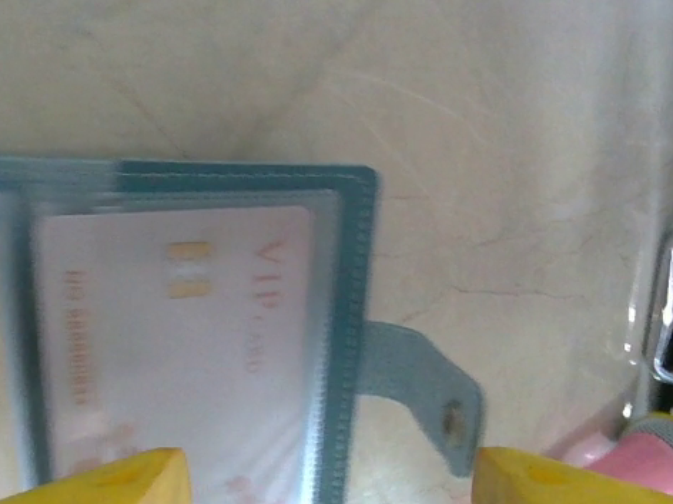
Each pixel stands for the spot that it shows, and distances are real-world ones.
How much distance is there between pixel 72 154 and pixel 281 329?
0.189ft

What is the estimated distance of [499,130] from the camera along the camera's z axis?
7.45 inches

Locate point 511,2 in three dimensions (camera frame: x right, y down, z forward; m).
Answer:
(0.054, -0.078, 0.176)

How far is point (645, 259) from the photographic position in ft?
0.991

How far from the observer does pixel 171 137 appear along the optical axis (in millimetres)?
116

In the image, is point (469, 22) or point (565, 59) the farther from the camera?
point (565, 59)

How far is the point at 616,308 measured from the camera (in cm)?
29.3

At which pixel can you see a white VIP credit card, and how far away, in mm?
[177,350], 116 mm

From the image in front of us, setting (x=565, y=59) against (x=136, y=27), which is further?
(x=565, y=59)

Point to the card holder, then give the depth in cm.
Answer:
[355, 350], 14.3 cm

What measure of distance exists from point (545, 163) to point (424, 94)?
2.95 inches

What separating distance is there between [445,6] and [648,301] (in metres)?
0.238

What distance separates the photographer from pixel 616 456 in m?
0.305

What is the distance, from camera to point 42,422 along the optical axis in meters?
0.101

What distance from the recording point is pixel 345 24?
0.138 metres

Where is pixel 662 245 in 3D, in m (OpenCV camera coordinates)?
(0.181, -0.003, 0.312)

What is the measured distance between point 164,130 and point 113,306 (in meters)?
0.037

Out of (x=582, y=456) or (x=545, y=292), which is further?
(x=582, y=456)

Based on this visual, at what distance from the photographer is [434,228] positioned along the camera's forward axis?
0.179 meters
